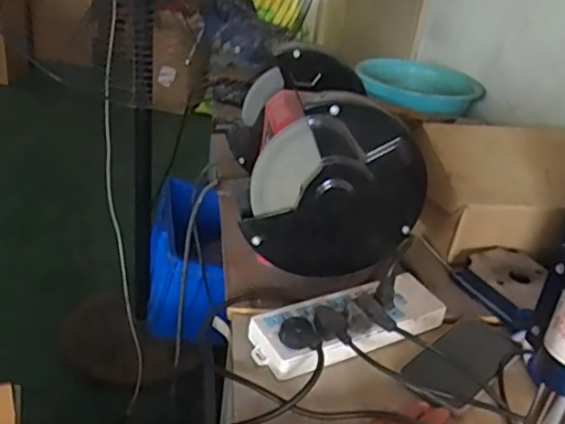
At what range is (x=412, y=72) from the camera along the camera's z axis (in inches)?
63.69

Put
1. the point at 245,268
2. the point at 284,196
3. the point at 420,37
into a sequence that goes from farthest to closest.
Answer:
the point at 420,37, the point at 245,268, the point at 284,196

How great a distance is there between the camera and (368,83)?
1427mm

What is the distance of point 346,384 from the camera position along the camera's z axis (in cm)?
64.5

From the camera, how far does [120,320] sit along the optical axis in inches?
67.06

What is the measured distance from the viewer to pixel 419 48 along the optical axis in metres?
2.04

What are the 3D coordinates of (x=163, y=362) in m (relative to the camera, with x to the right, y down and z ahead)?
(-0.308, 0.389, 1.556)

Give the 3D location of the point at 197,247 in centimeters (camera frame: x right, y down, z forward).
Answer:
(-20.0, 8.3, 142.6)

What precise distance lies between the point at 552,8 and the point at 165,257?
106.9 cm

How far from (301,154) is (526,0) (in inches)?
37.16

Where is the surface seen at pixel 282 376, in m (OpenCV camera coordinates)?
(0.000, 0.170, 0.625)

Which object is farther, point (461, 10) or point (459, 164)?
point (461, 10)

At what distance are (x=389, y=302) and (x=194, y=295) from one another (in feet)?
2.81

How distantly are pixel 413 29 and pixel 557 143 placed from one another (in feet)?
3.94

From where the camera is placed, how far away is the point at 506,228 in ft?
2.86

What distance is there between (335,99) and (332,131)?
3.7 cm

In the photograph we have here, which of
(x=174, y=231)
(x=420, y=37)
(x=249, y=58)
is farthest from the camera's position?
(x=420, y=37)

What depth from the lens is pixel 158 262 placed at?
1613 millimetres

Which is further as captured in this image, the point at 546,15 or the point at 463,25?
the point at 463,25

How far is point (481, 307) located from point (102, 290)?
1.40 metres

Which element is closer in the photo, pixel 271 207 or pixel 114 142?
pixel 271 207

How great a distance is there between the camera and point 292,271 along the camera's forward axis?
77.8cm

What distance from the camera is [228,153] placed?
1190mm
